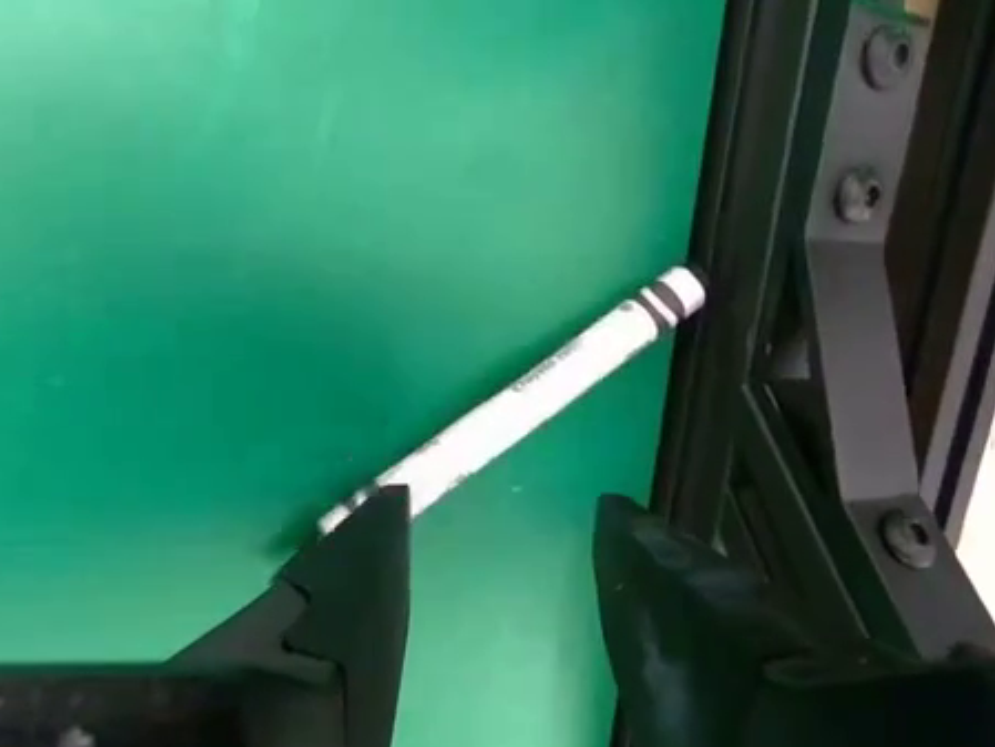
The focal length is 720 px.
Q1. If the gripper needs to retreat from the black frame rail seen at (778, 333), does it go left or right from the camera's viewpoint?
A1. Left

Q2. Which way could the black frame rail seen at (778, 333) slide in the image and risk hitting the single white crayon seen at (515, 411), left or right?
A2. Left

